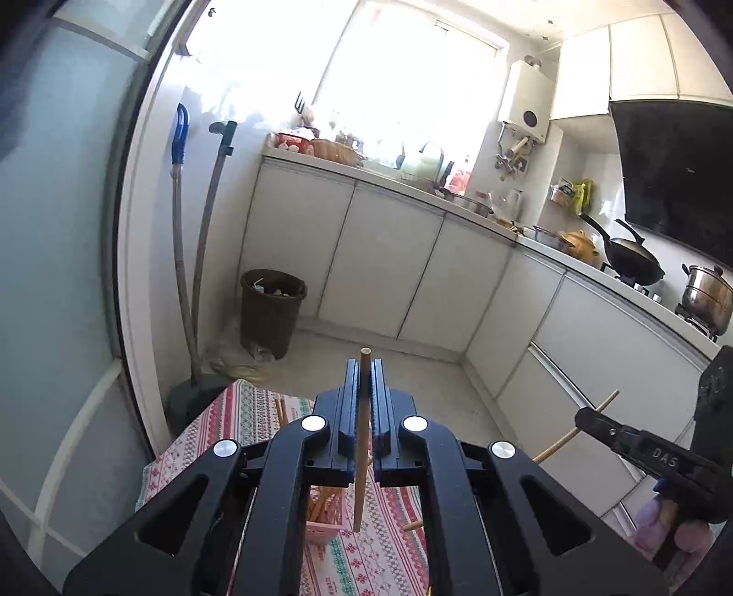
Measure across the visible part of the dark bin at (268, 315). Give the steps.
Physical size ≈ 20.8 cm
Opposite edges: (241, 303), (295, 320)
Size in the image = √((295 − 241)² + (320 − 303)²) = 57 px
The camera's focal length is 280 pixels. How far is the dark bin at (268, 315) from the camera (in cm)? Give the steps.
Depth = focal length × physical size / size in the image = 280 × 20.8 / 57 = 102.2 cm
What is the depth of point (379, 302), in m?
1.279
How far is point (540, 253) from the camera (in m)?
1.032
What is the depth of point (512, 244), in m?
1.215
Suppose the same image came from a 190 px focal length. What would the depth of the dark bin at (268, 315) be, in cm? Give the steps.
Depth = focal length × physical size / size in the image = 190 × 20.8 / 57 = 69.3 cm
